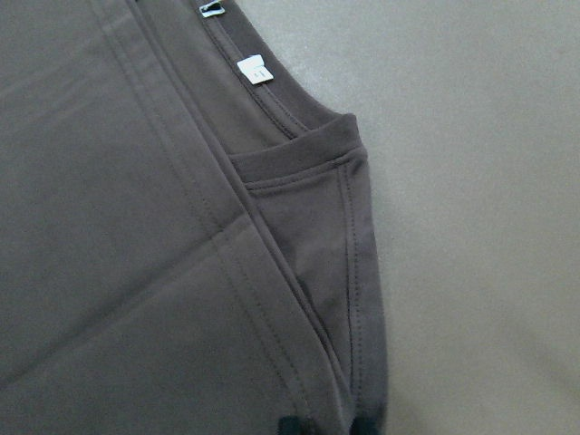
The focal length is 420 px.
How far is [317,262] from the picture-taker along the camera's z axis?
0.182 meters

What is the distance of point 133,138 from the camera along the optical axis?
219 mm

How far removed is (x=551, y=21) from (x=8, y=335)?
30.3 cm

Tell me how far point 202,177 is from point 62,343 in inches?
3.81

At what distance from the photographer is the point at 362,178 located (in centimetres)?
19.3

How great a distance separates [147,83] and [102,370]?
0.488ft

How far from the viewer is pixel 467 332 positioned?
0.540 feet

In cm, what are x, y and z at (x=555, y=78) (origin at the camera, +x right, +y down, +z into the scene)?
(12.7, -6.6, 20.0)

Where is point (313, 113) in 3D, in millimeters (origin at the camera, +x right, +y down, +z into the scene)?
(11, -51, 209)

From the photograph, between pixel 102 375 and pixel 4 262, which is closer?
pixel 102 375

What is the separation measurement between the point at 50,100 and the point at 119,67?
4.3cm

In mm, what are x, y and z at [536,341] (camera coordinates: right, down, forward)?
(94, 48, 160)

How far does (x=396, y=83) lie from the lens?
0.211m

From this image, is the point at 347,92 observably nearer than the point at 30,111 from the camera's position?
Yes

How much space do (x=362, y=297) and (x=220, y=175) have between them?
8.9 centimetres

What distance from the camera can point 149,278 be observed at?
7.47 inches

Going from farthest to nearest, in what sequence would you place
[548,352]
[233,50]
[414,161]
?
[233,50] > [414,161] > [548,352]

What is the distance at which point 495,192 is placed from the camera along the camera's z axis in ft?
0.603

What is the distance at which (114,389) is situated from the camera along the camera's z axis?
174mm

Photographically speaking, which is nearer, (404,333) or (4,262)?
(404,333)

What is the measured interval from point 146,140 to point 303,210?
9.2 cm

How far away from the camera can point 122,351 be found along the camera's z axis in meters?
0.179

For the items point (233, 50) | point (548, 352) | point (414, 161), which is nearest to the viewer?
point (548, 352)
